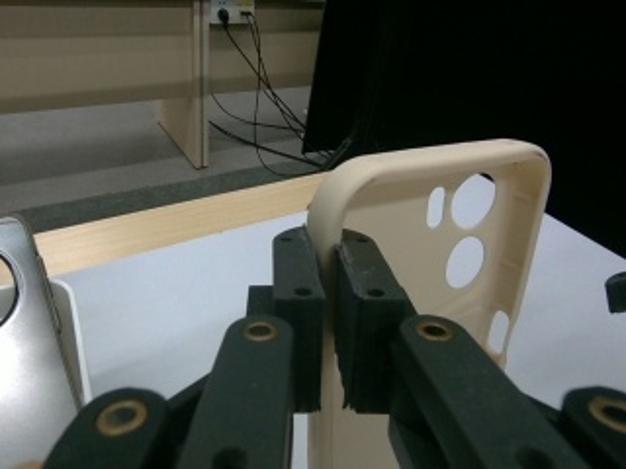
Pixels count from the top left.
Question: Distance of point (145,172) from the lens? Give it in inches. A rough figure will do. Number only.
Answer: 70

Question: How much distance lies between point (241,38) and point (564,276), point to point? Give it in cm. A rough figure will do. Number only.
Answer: 148

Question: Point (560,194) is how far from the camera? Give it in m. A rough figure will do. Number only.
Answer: 1.10

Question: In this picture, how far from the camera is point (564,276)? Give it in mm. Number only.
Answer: 466

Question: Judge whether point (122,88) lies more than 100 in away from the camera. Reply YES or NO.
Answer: NO.

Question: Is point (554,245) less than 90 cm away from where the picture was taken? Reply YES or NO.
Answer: YES.

